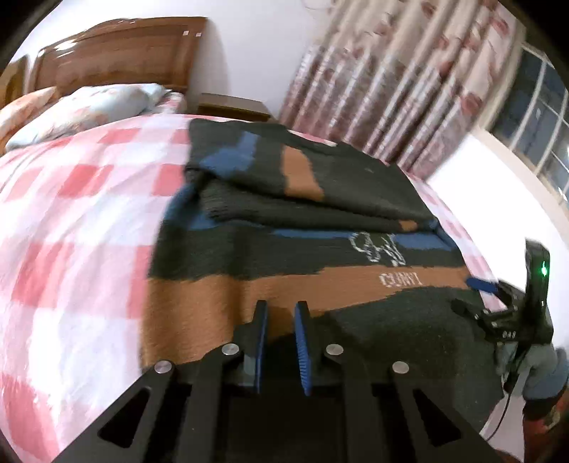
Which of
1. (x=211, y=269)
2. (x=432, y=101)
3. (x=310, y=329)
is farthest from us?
(x=432, y=101)

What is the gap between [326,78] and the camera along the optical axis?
953mm

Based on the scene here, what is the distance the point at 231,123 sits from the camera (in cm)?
29.4

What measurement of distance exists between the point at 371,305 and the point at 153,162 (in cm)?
25.3

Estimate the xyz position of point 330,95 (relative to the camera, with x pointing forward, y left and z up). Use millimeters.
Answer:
(941, -267, 816)

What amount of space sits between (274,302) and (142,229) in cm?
11.2

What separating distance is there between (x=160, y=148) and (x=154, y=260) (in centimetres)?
17.4

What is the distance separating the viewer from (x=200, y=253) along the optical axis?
13.6cm

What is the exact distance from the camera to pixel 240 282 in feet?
0.439

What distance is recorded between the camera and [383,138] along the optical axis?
61.9 centimetres

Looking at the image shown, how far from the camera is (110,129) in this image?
0.710ft

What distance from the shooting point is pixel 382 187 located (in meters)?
0.282

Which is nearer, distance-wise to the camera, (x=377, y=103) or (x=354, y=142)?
(x=377, y=103)

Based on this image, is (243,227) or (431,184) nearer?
(243,227)

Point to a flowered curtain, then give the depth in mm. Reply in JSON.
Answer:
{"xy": [391, 82], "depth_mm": 582}

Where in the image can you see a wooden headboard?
(117, 57)

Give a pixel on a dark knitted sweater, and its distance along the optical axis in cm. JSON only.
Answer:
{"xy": [228, 256], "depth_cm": 14.2}

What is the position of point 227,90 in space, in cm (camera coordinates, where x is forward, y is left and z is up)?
(129.9, 40.2, 118.6)

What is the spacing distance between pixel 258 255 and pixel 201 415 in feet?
0.381

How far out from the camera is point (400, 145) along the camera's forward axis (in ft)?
1.840

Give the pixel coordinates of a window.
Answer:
[541, 118]
